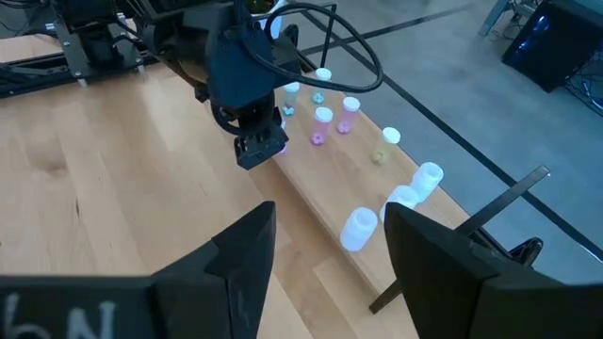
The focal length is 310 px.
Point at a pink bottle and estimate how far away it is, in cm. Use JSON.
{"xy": [323, 116], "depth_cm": 45.6}
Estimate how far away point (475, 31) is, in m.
2.837
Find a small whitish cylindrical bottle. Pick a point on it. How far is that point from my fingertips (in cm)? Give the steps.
Where the fingertips would meet: pixel (330, 216), depth: about 10.9 cm
Small whitish cylindrical bottle: pixel (361, 225), depth: about 35.0 cm
Ahead = object depth - fingertip depth = 35.0 - 10.9 = 24.1 cm
Right of the fingertips: about 5.9 cm
Down from the fingertips: about 5.1 cm
Total distance = sqrt(ahead^2 + right^2 + down^2) = sqrt(24.1^2 + 5.9^2 + 5.1^2) = 25.3 cm
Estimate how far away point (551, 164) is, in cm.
185.4
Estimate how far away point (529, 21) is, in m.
2.394
